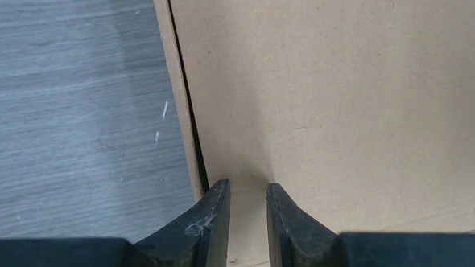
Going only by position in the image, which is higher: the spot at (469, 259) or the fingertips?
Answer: The fingertips are higher in the image.
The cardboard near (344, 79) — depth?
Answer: Estimated at 0.183 m.
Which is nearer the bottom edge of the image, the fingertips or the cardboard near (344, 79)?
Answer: The fingertips are nearer the bottom of the image than the cardboard near (344, 79).
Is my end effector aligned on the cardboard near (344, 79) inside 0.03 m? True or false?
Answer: false
